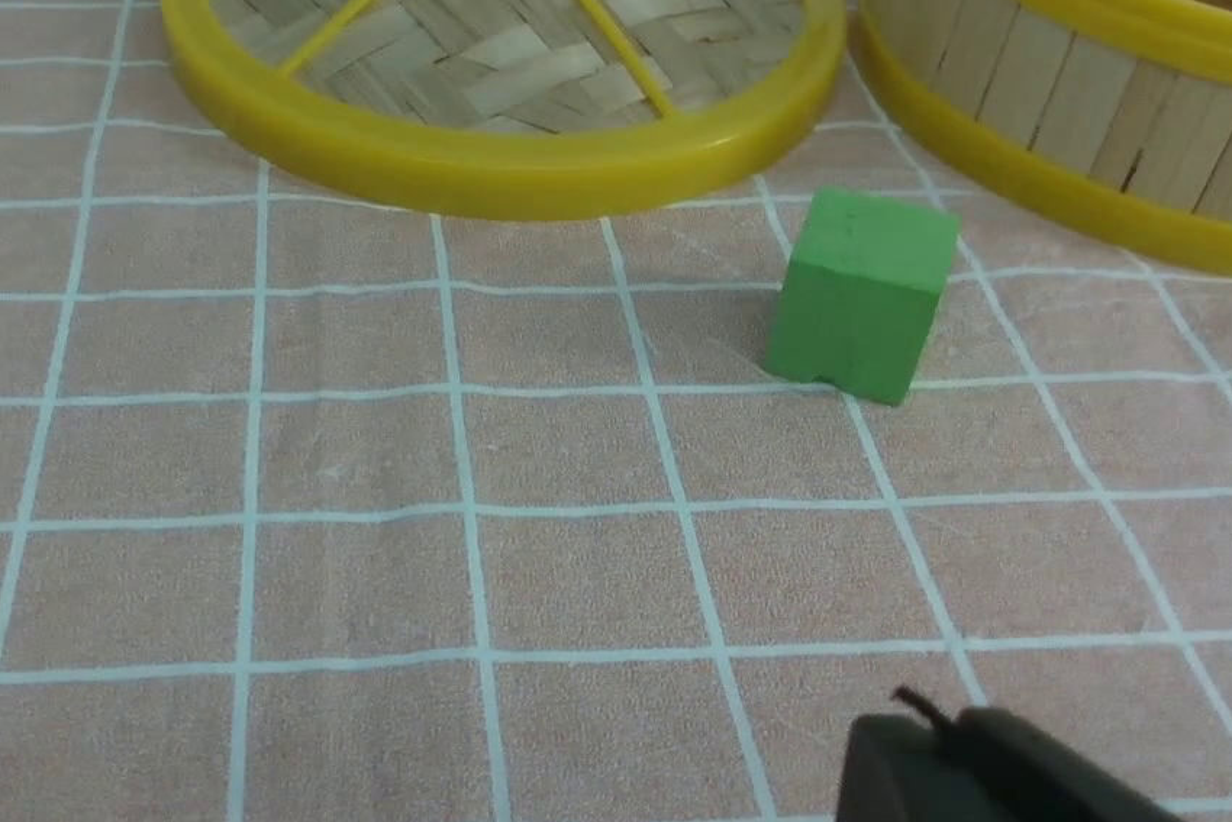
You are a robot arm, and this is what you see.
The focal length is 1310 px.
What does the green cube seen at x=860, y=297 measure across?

Approx. 0.034 metres

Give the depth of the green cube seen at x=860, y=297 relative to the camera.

Approx. 0.297 metres

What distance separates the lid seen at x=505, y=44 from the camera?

Approx. 0.376 metres

